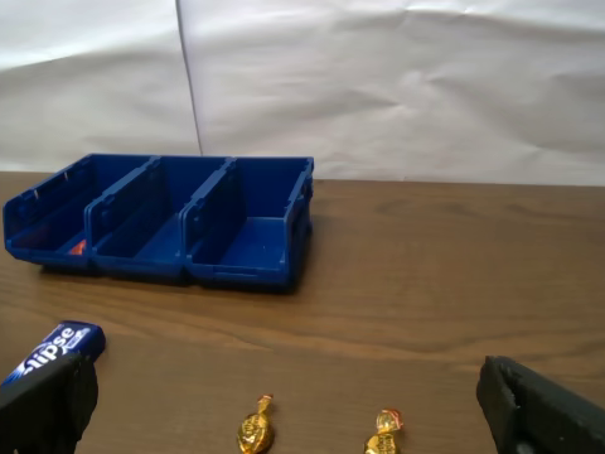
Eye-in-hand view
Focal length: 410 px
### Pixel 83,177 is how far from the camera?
Depth: 497mm.

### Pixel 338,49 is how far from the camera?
Depth: 517mm.

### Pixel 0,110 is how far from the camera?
Depth: 652mm.

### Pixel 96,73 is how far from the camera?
Depth: 588mm.

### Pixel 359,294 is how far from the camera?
Depth: 389mm.

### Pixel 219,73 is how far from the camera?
Depth: 556mm.

